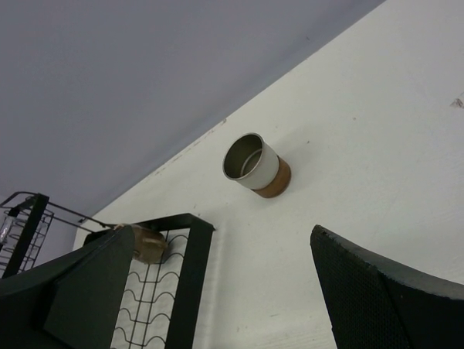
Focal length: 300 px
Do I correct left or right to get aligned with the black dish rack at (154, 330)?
Left for the black dish rack at (154, 330).

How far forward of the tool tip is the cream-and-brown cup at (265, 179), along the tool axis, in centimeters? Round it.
About 21 cm along the axis.

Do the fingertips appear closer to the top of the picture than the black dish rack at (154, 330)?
Yes.

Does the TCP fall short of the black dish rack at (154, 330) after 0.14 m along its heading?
no

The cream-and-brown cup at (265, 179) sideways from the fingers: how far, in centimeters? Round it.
6 cm to the right or so.

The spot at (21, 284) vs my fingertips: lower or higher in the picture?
The spot at (21, 284) is lower in the picture.

